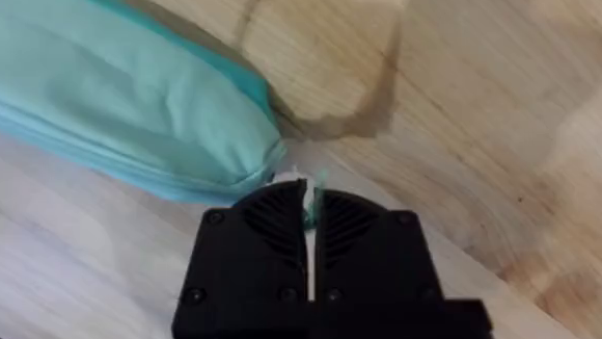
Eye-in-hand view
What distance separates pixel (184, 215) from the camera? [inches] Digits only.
11.5

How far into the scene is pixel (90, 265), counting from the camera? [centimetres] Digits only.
34.7

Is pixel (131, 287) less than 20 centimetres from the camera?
No

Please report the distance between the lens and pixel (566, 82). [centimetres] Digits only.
19.0

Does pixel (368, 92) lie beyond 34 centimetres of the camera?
No

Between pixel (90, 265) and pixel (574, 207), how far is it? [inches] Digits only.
14.9

